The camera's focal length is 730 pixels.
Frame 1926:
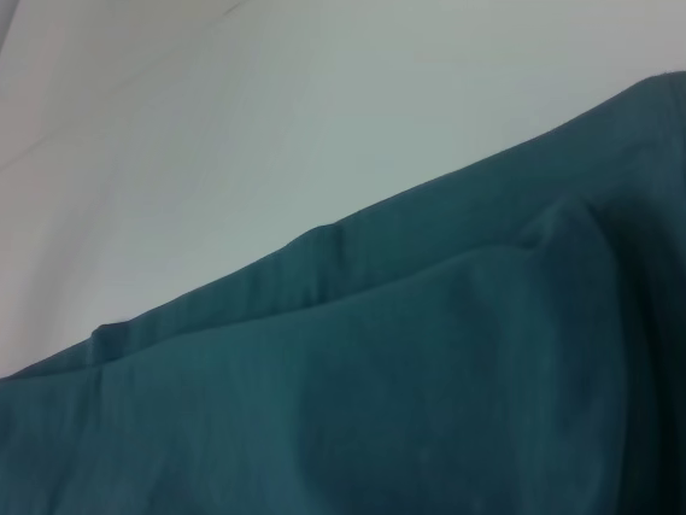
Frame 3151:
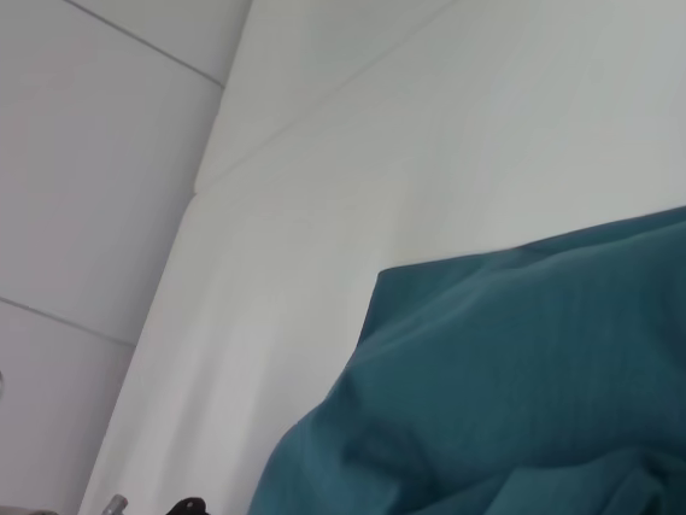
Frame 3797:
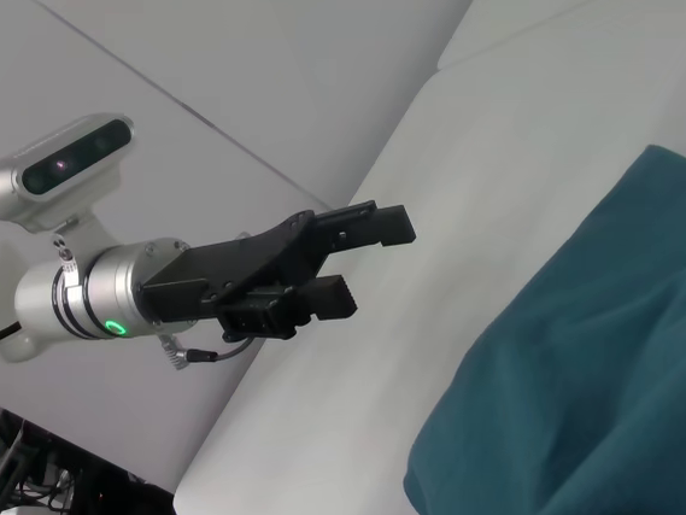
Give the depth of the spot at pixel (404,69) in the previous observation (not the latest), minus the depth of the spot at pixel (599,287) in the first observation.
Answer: 32.6 centimeters
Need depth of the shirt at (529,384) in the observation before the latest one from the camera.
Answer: 26.0 centimeters
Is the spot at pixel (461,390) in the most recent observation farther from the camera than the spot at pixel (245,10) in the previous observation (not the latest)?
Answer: no
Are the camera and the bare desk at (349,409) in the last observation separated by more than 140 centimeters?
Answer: no
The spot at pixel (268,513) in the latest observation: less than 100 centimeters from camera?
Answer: yes
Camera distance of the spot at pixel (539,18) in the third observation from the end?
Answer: 29.8 centimeters
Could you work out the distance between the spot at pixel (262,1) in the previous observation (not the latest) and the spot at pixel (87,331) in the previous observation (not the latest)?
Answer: 51.4 centimeters
